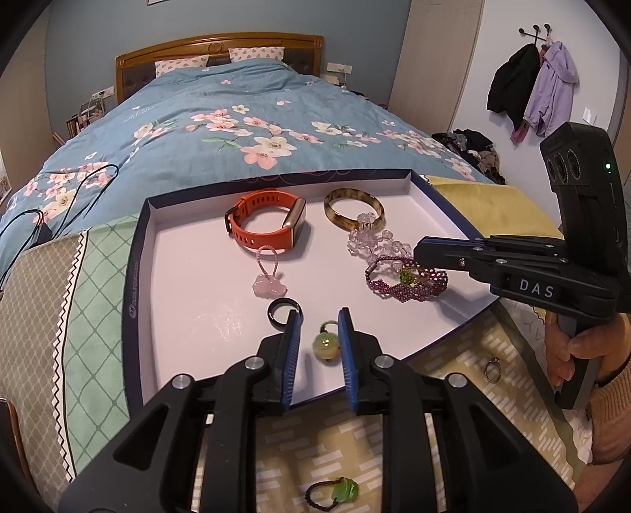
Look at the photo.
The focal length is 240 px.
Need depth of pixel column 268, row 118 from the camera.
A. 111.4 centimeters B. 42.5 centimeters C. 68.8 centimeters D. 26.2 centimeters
C.
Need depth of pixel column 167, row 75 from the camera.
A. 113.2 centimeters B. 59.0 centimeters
A.
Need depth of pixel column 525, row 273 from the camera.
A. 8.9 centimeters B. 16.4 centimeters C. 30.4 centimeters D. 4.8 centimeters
A.
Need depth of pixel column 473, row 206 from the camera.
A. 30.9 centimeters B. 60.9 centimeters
A.
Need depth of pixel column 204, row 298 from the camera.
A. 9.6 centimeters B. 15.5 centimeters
B.
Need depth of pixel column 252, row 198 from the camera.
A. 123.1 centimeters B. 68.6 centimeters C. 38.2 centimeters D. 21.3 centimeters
D.
